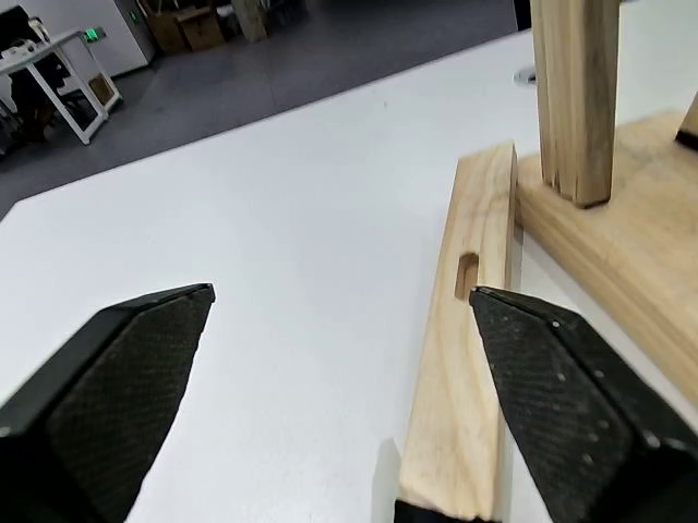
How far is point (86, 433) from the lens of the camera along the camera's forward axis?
0.05 m

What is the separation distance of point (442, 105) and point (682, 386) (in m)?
0.34

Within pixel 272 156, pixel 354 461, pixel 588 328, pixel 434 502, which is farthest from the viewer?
pixel 272 156

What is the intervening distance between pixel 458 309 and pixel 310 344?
0.09 meters

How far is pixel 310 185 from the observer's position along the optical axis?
1.090 feet

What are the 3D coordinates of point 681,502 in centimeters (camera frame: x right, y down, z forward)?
(4.1, 2.8, 4.0)

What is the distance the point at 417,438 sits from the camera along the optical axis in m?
0.14

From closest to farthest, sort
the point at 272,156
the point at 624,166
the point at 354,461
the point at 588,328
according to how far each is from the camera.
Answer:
the point at 588,328 < the point at 354,461 < the point at 624,166 < the point at 272,156

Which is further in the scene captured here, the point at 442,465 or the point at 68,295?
the point at 68,295

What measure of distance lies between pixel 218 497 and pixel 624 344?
21.7 cm

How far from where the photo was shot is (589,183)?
18.9cm

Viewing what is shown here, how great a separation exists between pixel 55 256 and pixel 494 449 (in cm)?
43.0

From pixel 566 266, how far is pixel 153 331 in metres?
0.22

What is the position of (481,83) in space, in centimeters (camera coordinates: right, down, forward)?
(15.8, -23.3, 39.5)

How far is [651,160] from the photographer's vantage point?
213mm

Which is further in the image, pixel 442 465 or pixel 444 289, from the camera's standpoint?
pixel 444 289

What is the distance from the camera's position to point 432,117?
0.37 meters

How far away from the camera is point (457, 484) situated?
0.12 metres

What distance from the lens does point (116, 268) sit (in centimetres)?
30.7

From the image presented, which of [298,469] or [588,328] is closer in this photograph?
[588,328]

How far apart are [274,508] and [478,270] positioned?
0.504 feet

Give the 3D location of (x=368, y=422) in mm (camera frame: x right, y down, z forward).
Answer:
(10, 75, 171)

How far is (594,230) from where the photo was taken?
0.613ft
